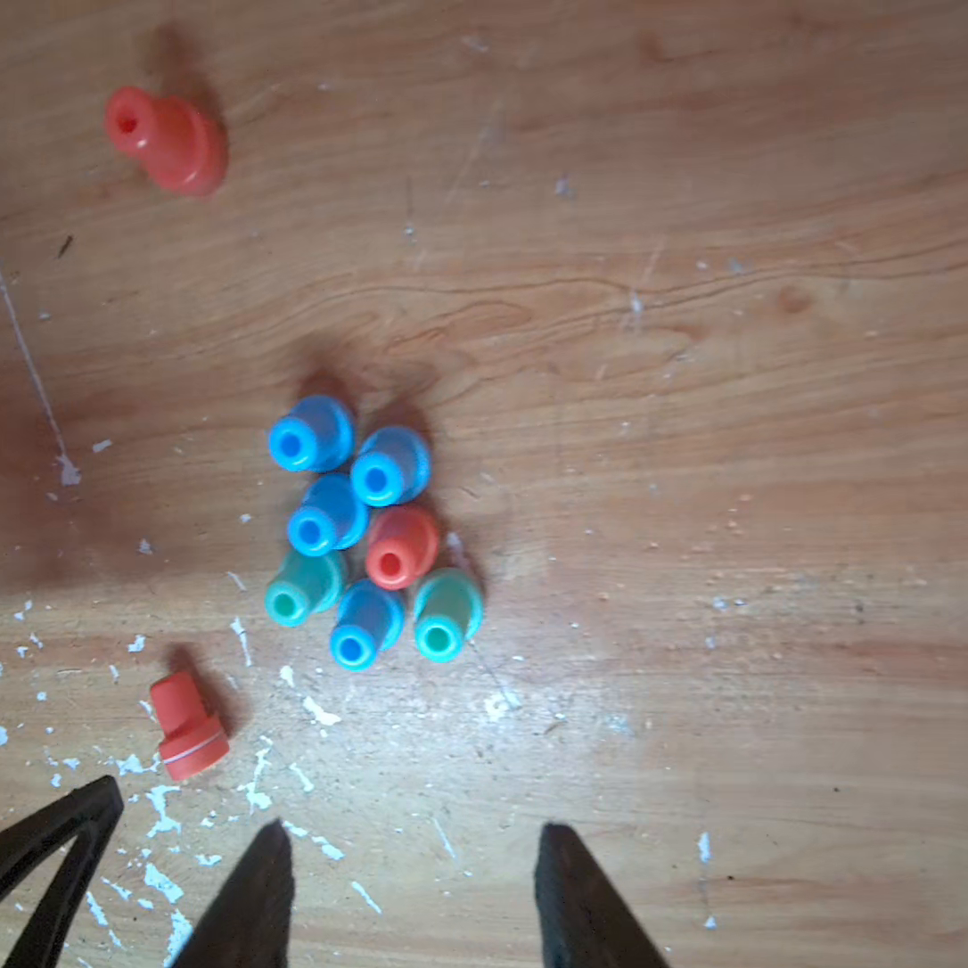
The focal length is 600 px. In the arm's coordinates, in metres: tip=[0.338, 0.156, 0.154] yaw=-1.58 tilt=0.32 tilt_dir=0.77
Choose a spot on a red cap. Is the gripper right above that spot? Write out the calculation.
Red cap: pixel (194, 744)
Where the gripper would land: (506, 574)
Gap right in the picture ≈ -0.129 m
Gap up in the picture ≈ -0.077 m
Picture right, in the arm's axes = (cos(yaw), sin(yaw)) = (cos(-1.58), sin(-1.58)) = (-0.009, -1.000)
Picture up, in the arm's axes = (-sin(yaw), cos(yaw)) = (1.000, -0.009)
Move = gap right · picture right + gap up · picture up = -0.129 · (-0.009, -1.000) + (-0.077) · (1.000, -0.009) = (-0.076, 0.130) m
Target = tip + move = (0.338, 0.156) + (-0.076, 0.130) = (0.262, 0.286) m
Distance to move = √((-0.076)² + 0.130²) = 0.151 m
Lined up (within 0.02 m)? 0.151 ≥ 0.02, so no
